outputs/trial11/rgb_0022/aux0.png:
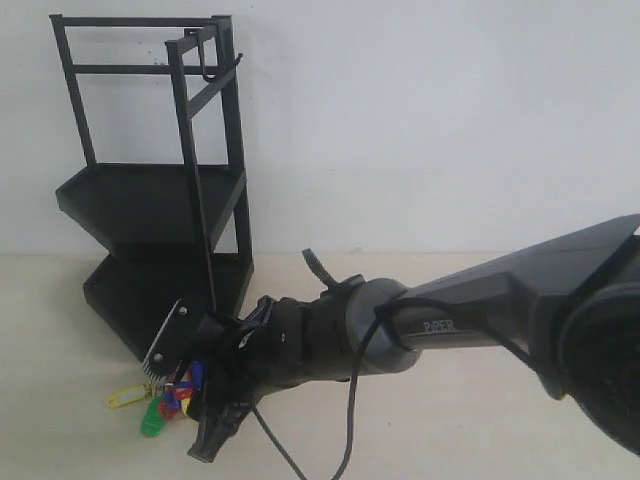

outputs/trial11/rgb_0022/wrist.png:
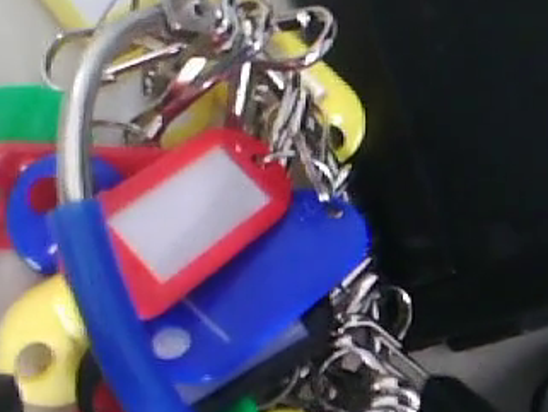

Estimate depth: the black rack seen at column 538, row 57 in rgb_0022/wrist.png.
144mm
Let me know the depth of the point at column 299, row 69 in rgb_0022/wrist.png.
162mm
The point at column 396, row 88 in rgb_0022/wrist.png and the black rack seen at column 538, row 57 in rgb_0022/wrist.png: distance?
32mm
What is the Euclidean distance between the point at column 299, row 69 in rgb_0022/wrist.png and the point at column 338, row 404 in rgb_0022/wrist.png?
63mm
